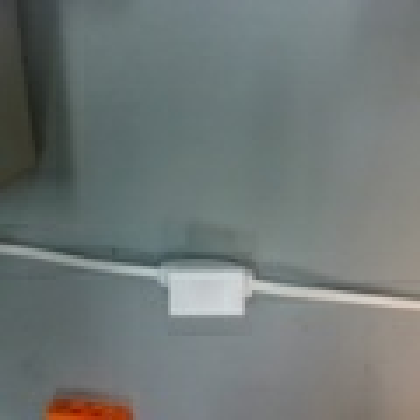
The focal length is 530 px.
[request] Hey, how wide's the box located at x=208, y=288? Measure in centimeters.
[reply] ~3.3 cm.
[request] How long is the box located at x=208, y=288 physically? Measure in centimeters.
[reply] ~4.7 cm.
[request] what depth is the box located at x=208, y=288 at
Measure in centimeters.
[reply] ~30.9 cm.
